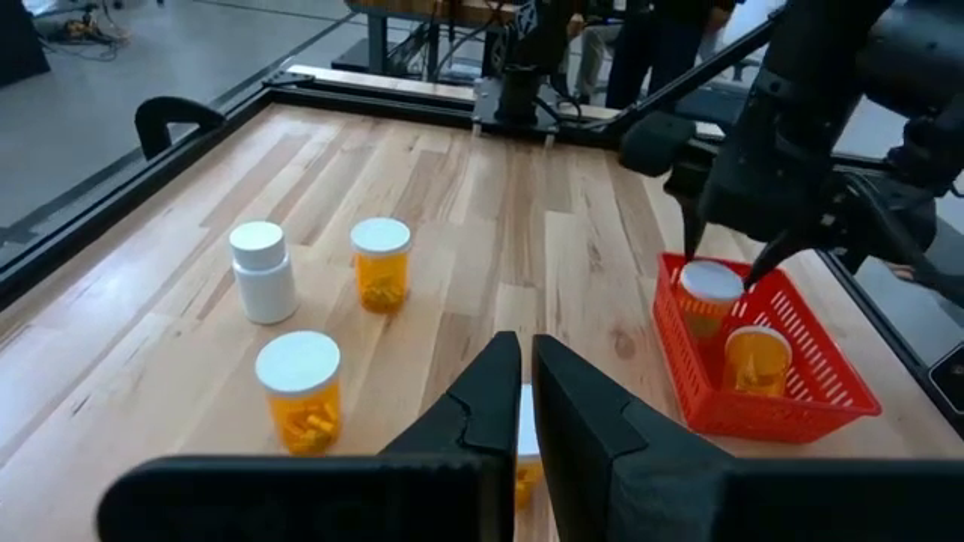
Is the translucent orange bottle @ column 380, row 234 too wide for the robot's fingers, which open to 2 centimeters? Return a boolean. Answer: true
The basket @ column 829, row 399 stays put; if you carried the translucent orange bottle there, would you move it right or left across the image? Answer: right
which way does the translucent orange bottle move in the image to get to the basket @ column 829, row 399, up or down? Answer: down
